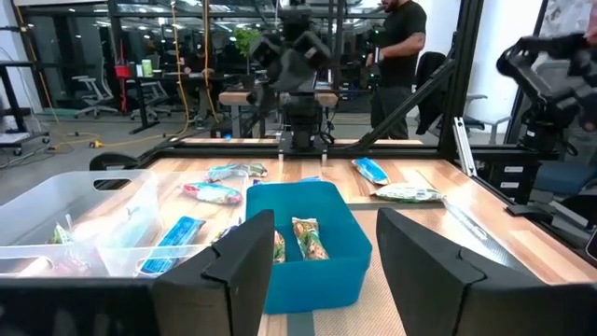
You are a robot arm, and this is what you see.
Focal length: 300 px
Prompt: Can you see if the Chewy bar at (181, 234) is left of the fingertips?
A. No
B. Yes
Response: B.

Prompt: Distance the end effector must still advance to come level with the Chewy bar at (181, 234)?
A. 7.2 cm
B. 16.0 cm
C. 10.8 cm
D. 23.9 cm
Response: D.

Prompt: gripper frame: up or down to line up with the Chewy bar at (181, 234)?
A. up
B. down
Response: B.

